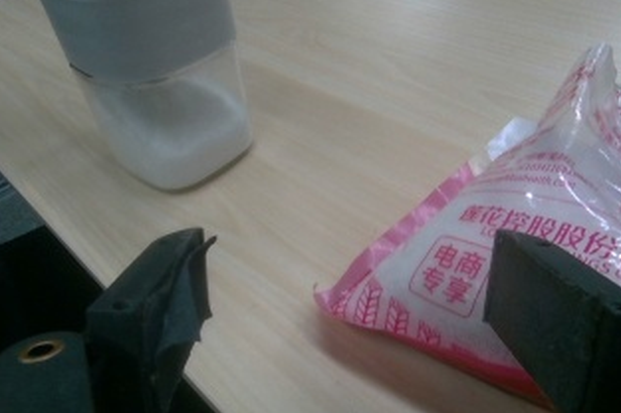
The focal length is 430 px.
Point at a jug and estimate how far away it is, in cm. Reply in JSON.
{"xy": [155, 76], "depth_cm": 19.0}
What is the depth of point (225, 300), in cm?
19.1
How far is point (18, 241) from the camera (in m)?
0.362
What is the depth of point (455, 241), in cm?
15.1
